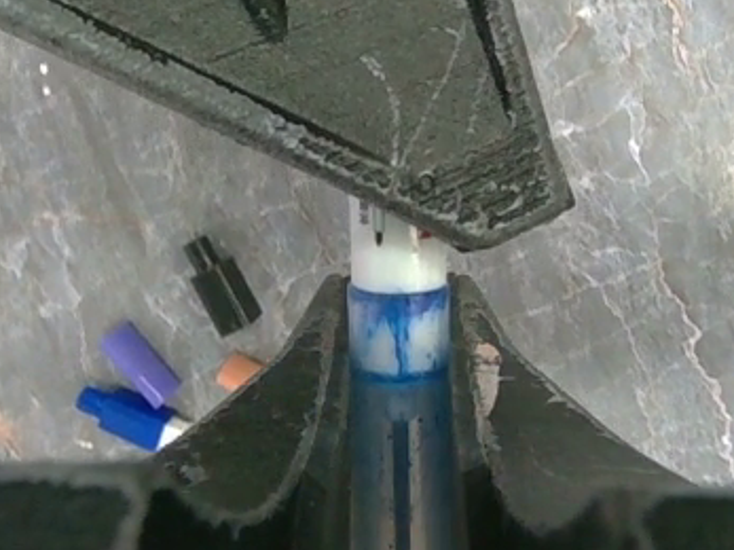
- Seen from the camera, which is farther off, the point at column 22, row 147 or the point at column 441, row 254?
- The point at column 22, row 147
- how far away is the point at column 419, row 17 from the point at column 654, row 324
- 22 centimetres
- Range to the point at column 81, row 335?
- 33 centimetres
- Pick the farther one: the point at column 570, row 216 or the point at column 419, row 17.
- The point at column 570, row 216
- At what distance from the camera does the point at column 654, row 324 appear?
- 29 centimetres
